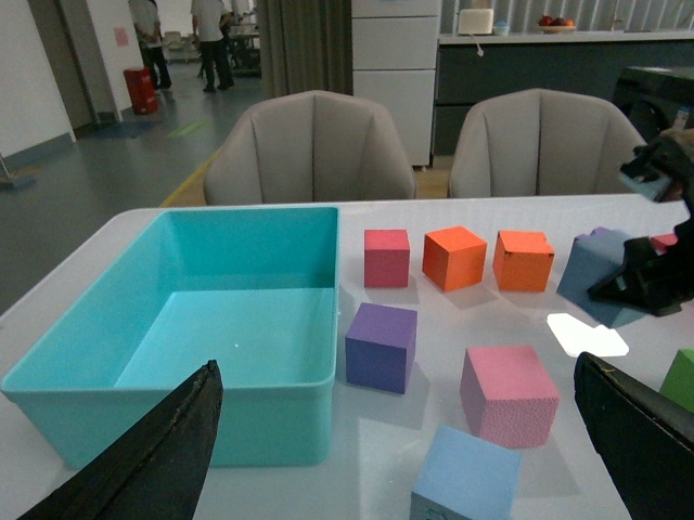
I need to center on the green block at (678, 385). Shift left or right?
right
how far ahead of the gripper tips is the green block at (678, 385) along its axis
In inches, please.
7.8 inches
